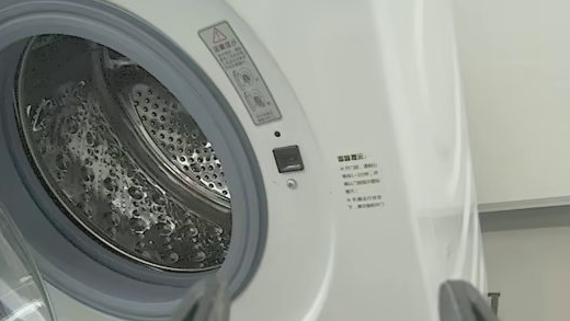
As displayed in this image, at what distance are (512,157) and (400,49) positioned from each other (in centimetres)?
65.8

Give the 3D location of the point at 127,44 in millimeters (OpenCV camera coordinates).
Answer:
(-113, -82, 408)

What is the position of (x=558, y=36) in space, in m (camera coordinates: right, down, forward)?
(0.429, -0.195, 0.865)

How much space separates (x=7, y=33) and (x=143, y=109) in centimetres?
37.3

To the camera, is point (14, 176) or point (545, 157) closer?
point (14, 176)

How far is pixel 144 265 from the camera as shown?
0.61 meters

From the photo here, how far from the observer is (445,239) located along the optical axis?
1.632ft

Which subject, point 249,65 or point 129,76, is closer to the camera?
point 249,65

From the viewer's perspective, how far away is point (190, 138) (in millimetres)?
820

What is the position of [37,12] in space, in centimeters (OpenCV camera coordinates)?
(-18.4, -10.8, 42.5)

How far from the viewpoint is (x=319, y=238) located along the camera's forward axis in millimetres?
431

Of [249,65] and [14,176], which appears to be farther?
[14,176]

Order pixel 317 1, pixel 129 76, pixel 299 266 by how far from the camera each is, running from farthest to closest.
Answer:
pixel 129 76, pixel 299 266, pixel 317 1

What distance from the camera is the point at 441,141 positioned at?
52.4 centimetres

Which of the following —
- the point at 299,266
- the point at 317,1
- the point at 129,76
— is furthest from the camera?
the point at 129,76

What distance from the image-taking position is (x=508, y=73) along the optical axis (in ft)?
2.98

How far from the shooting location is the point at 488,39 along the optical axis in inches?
35.36

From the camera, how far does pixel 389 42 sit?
362mm

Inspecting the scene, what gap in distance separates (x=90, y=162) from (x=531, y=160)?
2.395 feet

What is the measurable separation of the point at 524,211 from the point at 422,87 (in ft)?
2.55

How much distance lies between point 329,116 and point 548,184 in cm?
74.0

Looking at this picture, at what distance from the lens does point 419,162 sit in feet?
1.37

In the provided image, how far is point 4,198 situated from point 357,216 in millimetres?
364
